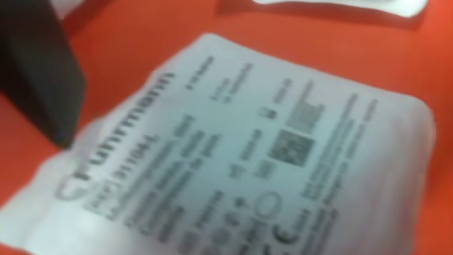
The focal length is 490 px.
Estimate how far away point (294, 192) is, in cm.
10.0
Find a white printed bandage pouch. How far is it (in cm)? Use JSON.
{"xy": [241, 200], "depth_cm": 9.9}
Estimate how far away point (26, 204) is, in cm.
10.8
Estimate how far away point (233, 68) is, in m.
0.123
